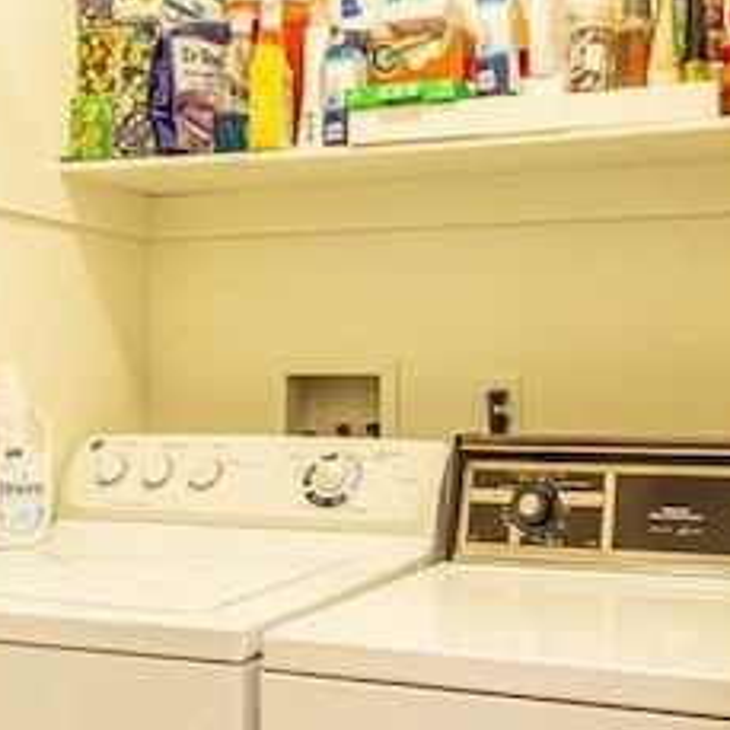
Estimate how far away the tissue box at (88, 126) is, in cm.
198.8
